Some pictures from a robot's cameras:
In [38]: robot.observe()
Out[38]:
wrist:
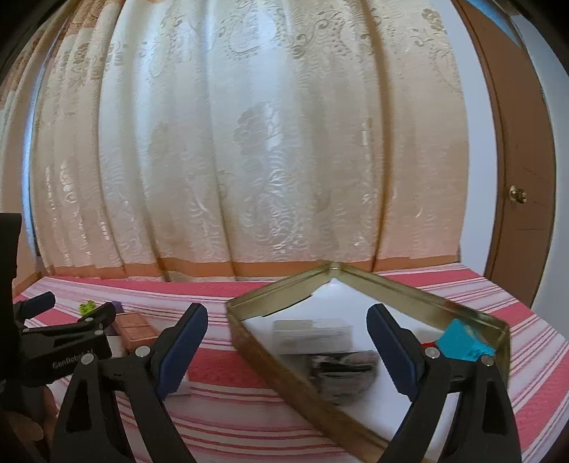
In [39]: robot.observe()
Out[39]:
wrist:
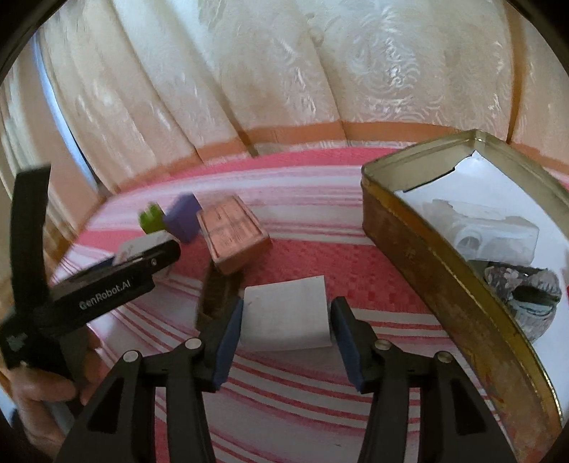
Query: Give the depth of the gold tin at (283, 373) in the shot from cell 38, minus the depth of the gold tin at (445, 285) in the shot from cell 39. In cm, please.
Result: 5.4 cm
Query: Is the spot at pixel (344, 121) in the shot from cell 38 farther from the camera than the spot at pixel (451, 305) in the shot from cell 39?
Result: yes
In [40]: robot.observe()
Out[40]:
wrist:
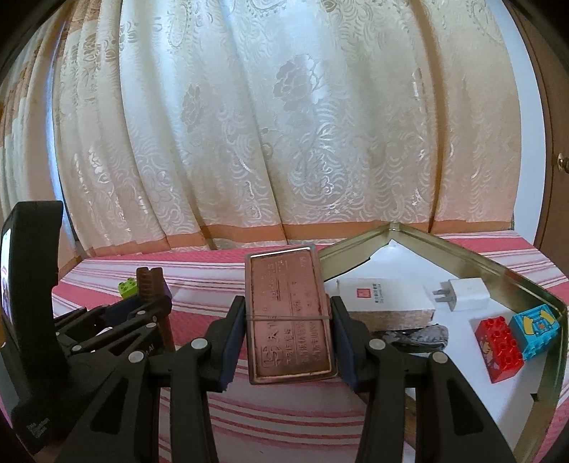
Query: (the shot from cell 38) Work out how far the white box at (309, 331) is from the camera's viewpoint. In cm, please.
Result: 17.4 cm
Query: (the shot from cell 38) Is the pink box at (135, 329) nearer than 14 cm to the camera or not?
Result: no
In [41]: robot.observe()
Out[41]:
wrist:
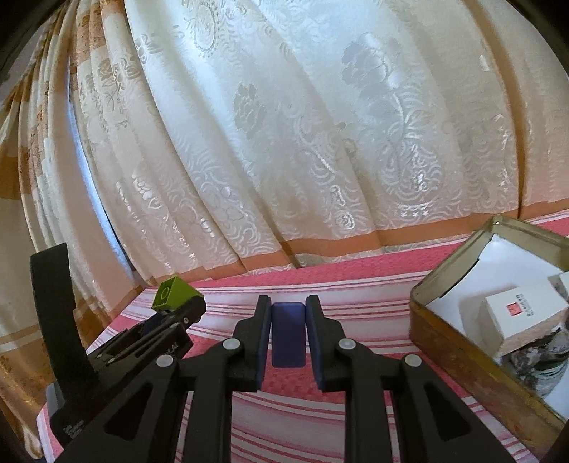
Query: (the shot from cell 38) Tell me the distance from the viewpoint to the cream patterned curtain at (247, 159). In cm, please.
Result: 34.2 cm
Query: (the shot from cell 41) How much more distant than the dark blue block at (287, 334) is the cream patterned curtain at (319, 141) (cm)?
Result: 15.3 cm
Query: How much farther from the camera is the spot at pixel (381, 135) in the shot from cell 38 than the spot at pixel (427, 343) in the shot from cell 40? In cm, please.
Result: 21.4 cm
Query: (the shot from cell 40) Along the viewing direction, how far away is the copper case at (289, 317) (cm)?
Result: 10.2 cm
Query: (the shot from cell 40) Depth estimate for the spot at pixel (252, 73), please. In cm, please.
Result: 28.3 cm
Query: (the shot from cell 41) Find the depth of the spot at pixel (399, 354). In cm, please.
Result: 15.6 cm
